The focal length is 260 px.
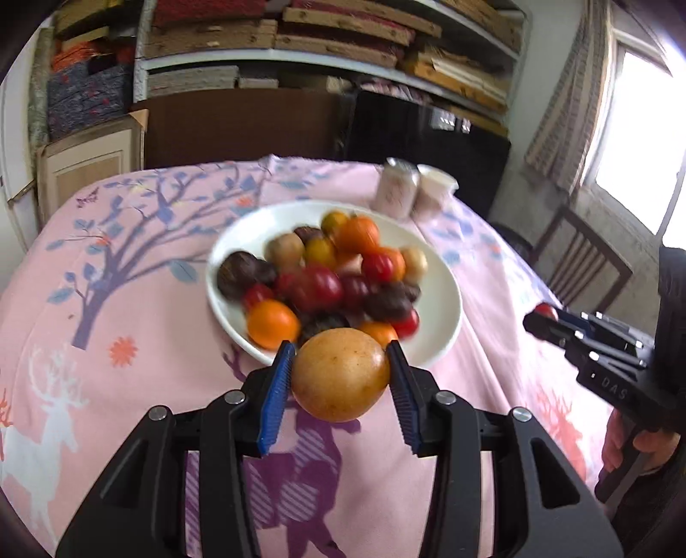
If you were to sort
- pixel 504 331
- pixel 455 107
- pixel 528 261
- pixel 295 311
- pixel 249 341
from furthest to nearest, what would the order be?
pixel 455 107
pixel 528 261
pixel 504 331
pixel 295 311
pixel 249 341

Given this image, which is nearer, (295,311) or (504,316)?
(295,311)

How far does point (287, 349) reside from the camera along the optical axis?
0.361 ft

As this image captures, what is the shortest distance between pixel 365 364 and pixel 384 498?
4.92 inches

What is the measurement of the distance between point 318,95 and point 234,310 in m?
1.04

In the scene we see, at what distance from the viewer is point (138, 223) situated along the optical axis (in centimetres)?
29.3

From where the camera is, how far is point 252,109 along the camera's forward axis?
84.7 cm

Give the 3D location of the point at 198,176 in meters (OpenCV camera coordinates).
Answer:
(-0.260, -0.197, 0.411)

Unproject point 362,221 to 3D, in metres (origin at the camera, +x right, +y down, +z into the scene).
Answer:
(0.023, -0.058, 0.246)

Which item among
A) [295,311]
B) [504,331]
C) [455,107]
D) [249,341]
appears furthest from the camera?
[455,107]

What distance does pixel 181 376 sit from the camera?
6.78 inches

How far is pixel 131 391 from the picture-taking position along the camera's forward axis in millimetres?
148

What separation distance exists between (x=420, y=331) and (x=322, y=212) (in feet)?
0.65

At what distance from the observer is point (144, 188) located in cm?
36.0

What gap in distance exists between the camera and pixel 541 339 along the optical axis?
0.15 m

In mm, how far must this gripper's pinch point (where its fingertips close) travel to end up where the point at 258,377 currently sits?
49

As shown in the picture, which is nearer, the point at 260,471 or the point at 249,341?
the point at 260,471

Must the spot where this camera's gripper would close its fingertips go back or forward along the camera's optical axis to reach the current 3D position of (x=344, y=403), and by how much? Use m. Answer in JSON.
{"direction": "back", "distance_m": 0.034}

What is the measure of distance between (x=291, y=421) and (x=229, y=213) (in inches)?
11.78

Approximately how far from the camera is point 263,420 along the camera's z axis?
71mm

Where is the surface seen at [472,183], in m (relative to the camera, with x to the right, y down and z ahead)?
(0.734, -0.549, 1.245)

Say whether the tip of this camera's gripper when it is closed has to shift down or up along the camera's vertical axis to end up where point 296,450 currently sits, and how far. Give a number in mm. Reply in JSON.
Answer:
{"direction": "down", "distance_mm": 82}

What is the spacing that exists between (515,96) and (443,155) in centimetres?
77.1

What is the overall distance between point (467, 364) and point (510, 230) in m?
1.47

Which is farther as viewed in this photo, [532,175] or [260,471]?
[532,175]

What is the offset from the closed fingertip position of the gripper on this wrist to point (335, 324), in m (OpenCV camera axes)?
(-0.003, -0.002, 0.077)

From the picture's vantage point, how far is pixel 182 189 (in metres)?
0.38
